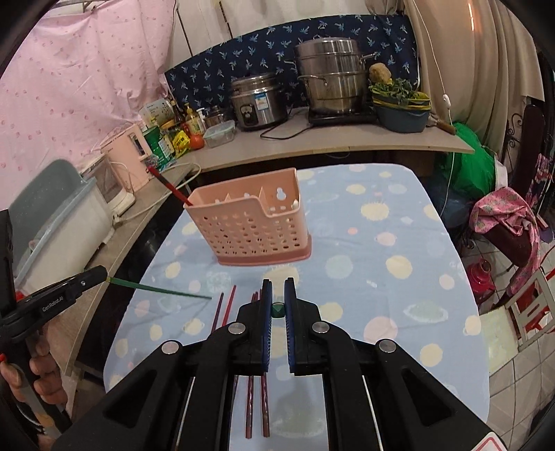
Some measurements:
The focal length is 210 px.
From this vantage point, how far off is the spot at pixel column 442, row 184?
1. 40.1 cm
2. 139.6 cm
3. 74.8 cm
3. 74.8 cm
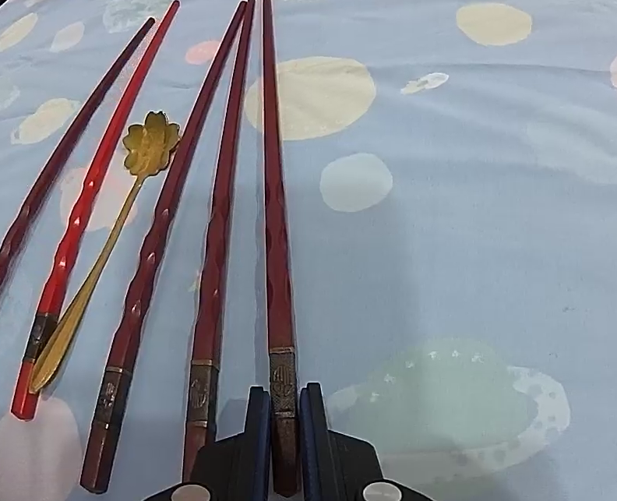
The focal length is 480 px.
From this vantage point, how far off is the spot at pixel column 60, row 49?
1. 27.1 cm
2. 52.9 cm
1. 27.1 cm
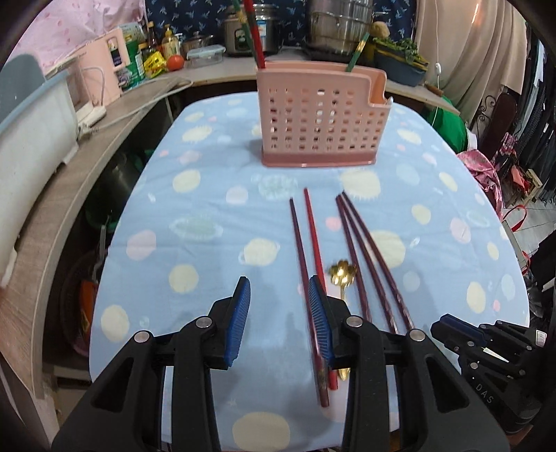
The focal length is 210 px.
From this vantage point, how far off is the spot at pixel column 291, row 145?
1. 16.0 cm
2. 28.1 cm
2. 28.1 cm
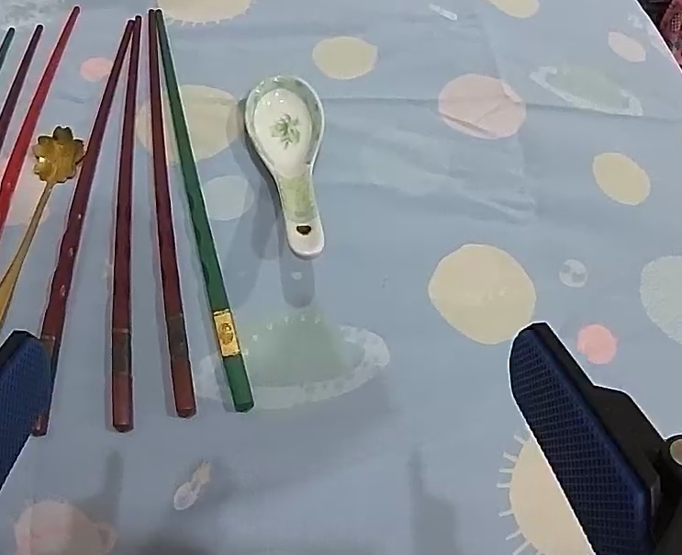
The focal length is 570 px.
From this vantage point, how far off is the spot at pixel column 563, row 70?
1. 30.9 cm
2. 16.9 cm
1. 30.9 cm
